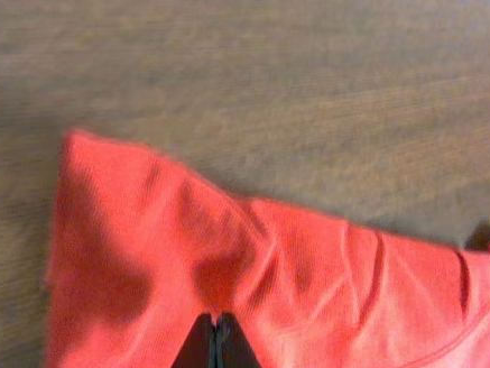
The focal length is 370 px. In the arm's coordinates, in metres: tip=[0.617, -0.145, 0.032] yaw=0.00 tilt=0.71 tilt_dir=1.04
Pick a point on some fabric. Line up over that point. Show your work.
Fabric: pixel (387, 318)
Where the gripper would land: (180, 313)
Offset right in the picture ≈ 0.093 m
Offset up in the picture ≈ -0.007 m
Picture right, in the arm's axes = (cos(yaw), sin(yaw)) = (cos(0.00), sin(0.00)) = (1.000, 0.000)
Picture up, in the arm's axes = (-sin(yaw), cos(yaw)) = (0.000, 1.000)
Move = offset right · picture right + offset up · picture up = 0.093 · (1.000, 0.000) + (-0.007) · (0.000, 1.000) = (0.093, -0.007) m
Goal = tip + move = (0.617, -0.145) + (0.093, -0.007) = (0.710, -0.152) m
Distance to move = √(0.093² + (-0.007)²) = 0.093 m
Lined up before the move (within 0.02 m)? 0.093 ≥ 0.02, so no
